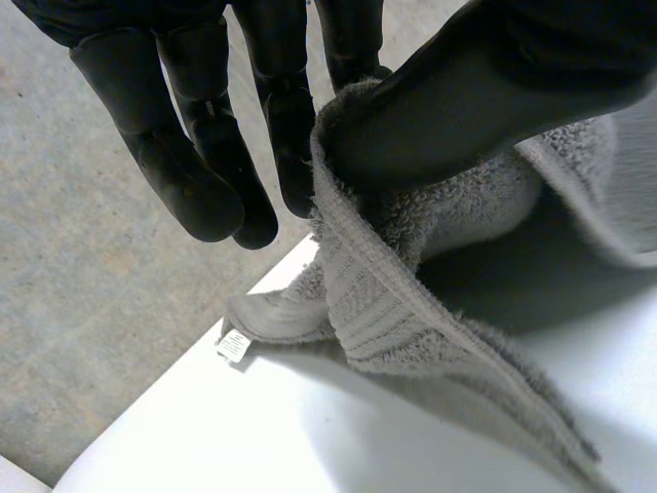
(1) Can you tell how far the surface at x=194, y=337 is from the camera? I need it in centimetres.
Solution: 57.4
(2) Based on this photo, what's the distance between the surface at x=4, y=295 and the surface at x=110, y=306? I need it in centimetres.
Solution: 11.8
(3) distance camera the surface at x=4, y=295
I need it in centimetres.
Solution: 49.3
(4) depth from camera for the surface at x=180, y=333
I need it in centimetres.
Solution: 56.8
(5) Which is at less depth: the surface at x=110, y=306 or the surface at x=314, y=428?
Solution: surface at x=314, y=428
